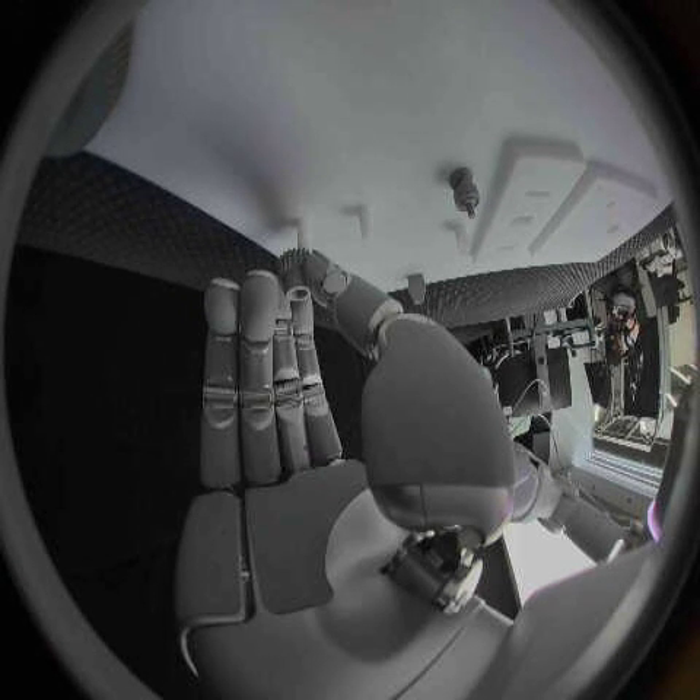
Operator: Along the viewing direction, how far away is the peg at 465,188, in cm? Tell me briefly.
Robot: From the viewpoint of this photo, the peg at 465,188 is 7.8 centimeters away.
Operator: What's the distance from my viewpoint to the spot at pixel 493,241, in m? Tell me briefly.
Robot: The spot at pixel 493,241 lies at roughly 0.126 meters from the camera.
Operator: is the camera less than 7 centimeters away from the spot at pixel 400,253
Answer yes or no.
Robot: no
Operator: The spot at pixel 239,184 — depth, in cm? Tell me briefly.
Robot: The z-distance from the camera to the spot at pixel 239,184 is 8.0 centimeters.
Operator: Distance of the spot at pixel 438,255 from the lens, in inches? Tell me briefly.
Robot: The spot at pixel 438,255 lies at roughly 6.6 inches from the camera.
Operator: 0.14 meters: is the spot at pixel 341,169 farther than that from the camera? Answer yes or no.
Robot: no
